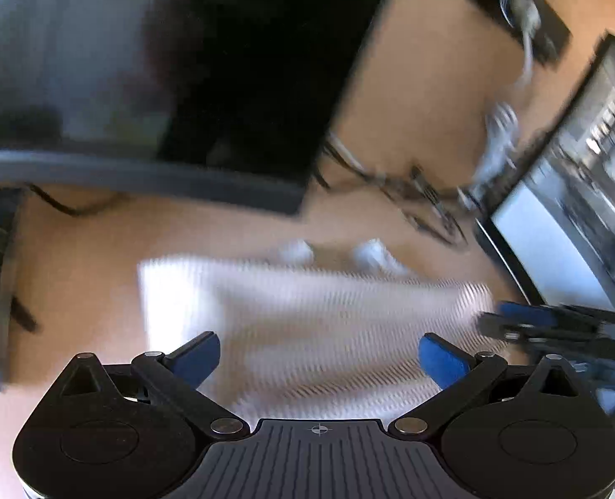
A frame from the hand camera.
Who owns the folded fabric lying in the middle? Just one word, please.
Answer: Unknown
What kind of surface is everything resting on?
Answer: A light brown tabletop
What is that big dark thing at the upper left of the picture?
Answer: It looks like a monitor with a black screen.
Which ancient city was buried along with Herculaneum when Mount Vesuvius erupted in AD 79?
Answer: Pompeii was buried along with Herculaneum in that eruption.
Distance from camera to the black-and-white striped garment at pixel column 317, row 313: does it exceed 9 centimetres?
Answer: Yes.
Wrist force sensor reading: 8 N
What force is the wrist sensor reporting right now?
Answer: The wrist force sensor is reporting 8 N.
I need to know if the point at column 128, row 71 is closer than 7 centimetres to the camera.
Answer: No.
